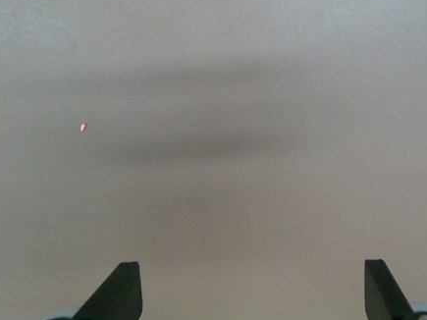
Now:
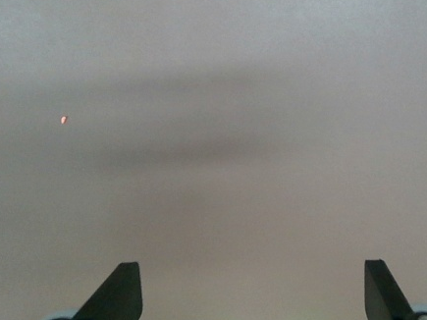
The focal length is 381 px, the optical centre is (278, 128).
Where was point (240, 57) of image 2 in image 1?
[263, 66]
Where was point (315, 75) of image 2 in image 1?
[342, 85]
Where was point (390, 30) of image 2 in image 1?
[422, 40]
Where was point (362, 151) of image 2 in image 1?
[389, 166]
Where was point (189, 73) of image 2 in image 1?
[211, 81]
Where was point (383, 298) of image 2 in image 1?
on the gripper
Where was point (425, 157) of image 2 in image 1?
out of view
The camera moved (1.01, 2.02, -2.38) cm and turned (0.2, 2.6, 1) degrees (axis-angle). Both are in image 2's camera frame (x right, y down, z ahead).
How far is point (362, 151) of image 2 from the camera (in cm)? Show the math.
Same point in image 1: (389, 166)
Lens distortion: small
Corrected for the turn = (389, 166) rotated by (-0.2, -2.6, -1) degrees = (371, 165)
Disparity in y = 165 − 151 = 14 px
Pixels from centre = 165 − 128 = 37 px
Depth = (focal length × move down − pixels from centre × move ahead) ÷ disparity = (381 × 2.02 − 37 × (-2.38)) ÷ 14 = (769.62 − (-88.06)) ÷ 14 = 857.68 ÷ 14 = 61.3 cm
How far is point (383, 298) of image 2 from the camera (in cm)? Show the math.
Same point in image 1: it moves with the camera, so can't triangulate
Estimated depth ≈ 12.0 cm
